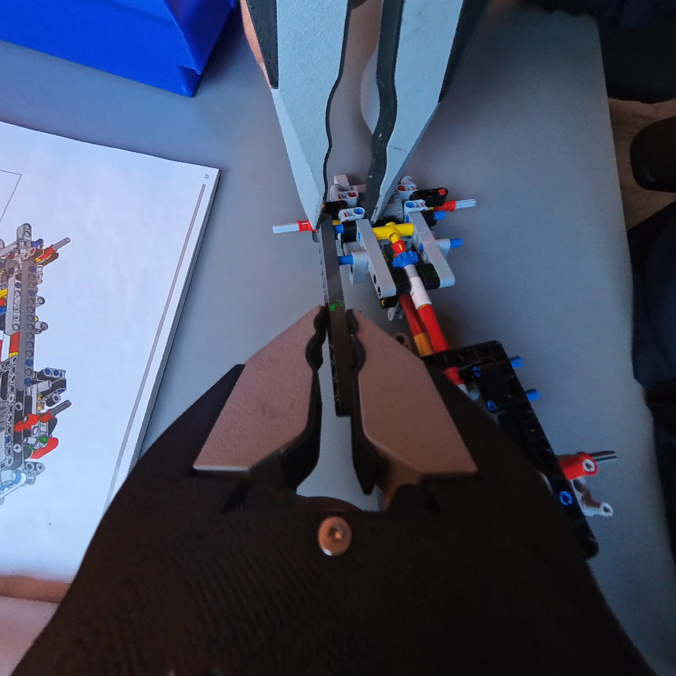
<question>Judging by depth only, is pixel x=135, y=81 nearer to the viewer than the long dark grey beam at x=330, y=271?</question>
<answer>no</answer>
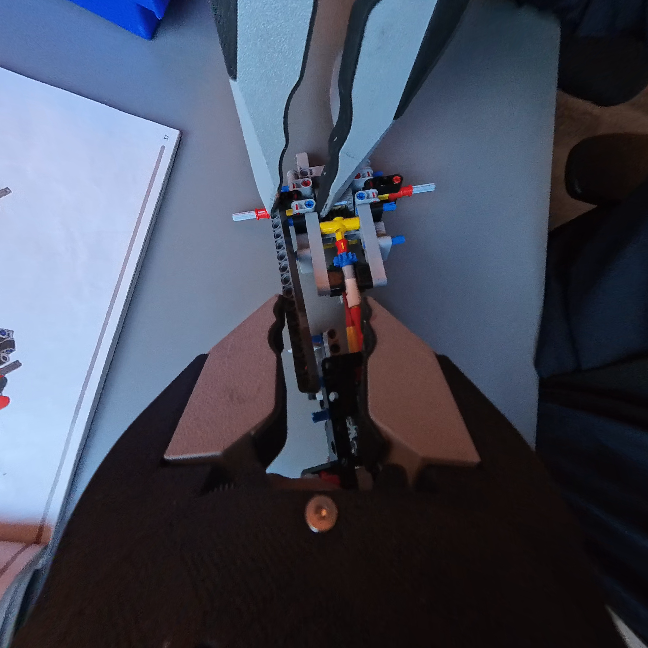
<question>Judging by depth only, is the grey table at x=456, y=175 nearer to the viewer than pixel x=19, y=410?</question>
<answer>no</answer>
